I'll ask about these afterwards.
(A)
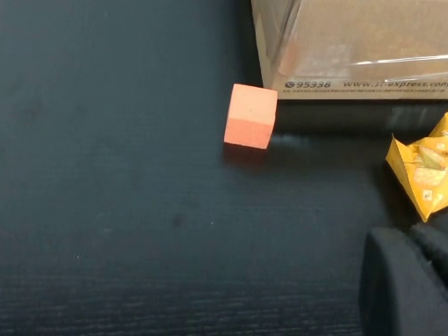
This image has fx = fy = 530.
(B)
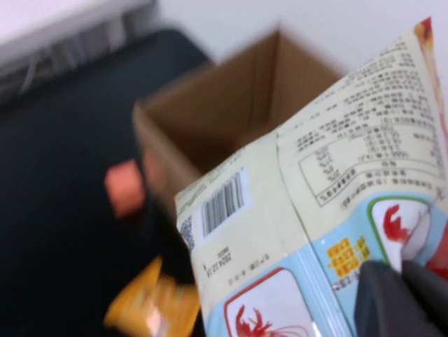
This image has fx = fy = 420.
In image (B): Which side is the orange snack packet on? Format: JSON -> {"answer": "left"}
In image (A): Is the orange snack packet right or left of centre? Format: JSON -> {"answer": "right"}
